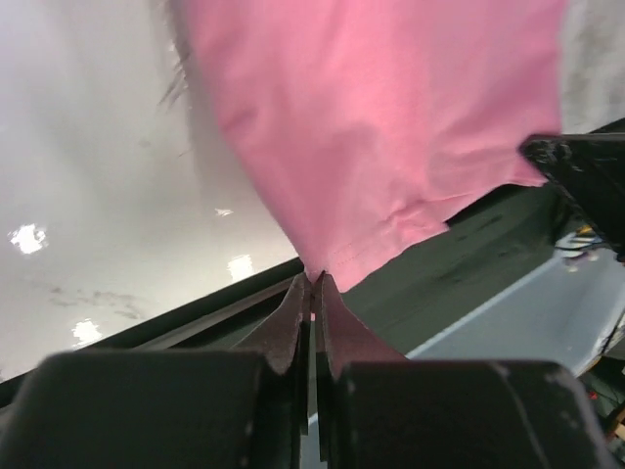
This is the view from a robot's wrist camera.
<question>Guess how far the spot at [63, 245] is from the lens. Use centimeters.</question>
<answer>14.5 cm</answer>
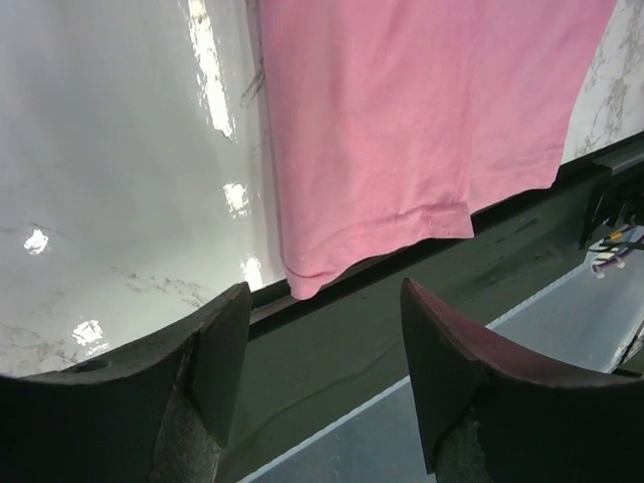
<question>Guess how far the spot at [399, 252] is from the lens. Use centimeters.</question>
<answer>25.5 cm</answer>
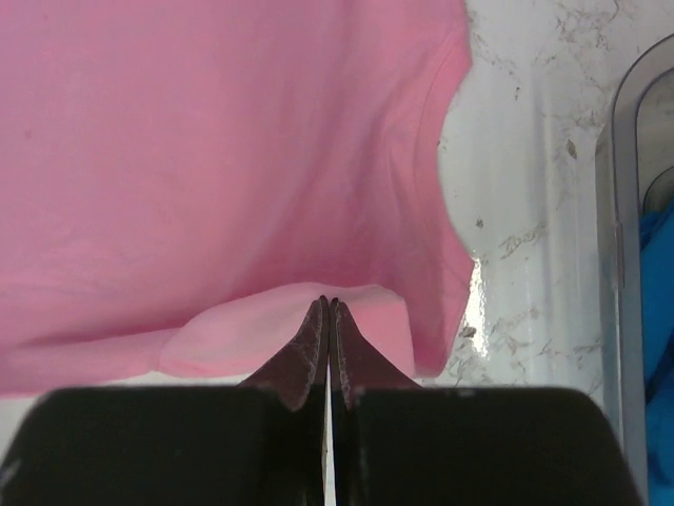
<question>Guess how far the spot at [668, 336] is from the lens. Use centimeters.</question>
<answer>26.3 cm</answer>
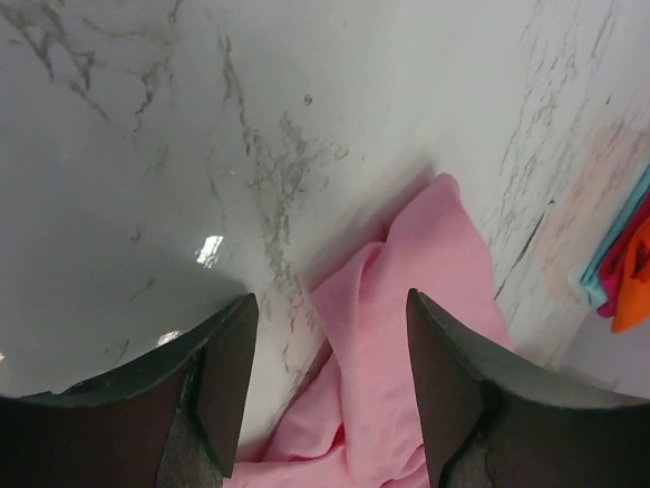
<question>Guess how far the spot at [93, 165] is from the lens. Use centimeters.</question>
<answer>9.7 cm</answer>
